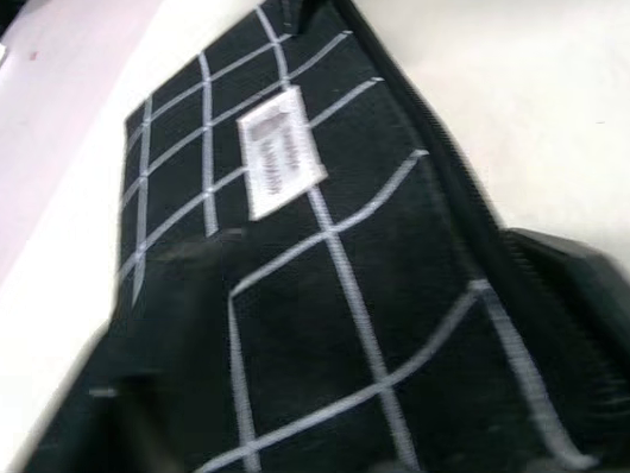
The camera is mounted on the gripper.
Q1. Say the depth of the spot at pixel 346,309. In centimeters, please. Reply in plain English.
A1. Roughly 11.3 cm from the viewpoint.

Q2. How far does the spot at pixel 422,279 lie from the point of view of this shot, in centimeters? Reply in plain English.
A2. About 10.6 cm from the camera.

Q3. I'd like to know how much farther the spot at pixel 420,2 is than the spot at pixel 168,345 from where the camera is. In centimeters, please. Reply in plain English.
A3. Roughly 9.6 cm farther from the camera.

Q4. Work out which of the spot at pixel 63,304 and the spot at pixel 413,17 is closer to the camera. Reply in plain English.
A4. The spot at pixel 413,17, it seems.

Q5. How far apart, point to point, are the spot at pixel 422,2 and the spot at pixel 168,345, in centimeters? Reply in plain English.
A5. Best guess: 15.3 cm.

